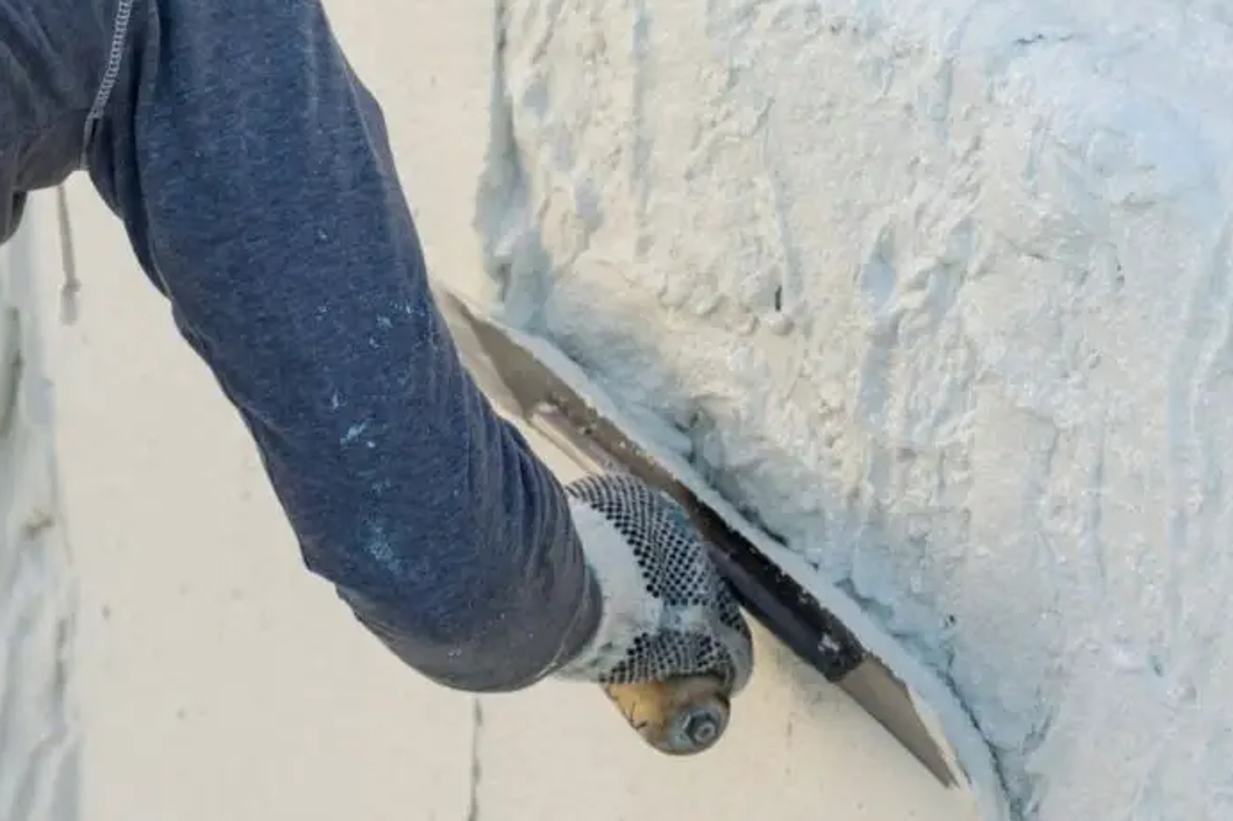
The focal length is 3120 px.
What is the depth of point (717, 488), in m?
1.412
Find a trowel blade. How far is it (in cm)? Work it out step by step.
Location: (717, 529)
Endpoints: (437, 296), (963, 777)
Size in pixels = √((963 − 437)² + (777 − 296)²) = 713 px
Real size ≈ 32.1 cm
Depth = focal length × real size / size in pixels = 3120 × 32.1 / 713 = 140.5 cm
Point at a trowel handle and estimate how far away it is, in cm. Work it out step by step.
Location: (674, 713)
Endpoints: (603, 690), (729, 720)
Size in pixels = √((729 − 603)² + (720 − 690)²) = 130 px
Real size ≈ 5.7 cm
Depth = focal length × real size / size in pixels = 3120 × 5.7 / 130 = 136.8 cm
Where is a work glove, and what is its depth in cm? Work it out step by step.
Location: (654, 592)
Endpoints: (596, 474), (731, 693)
Size in pixels = √((731 − 596)² + (693 − 474)²) = 257 px
Real size ≈ 11.4 cm
Depth = focal length × real size / size in pixels = 3120 × 11.4 / 257 = 138.4 cm
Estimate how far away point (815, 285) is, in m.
1.314
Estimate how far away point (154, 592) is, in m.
1.773
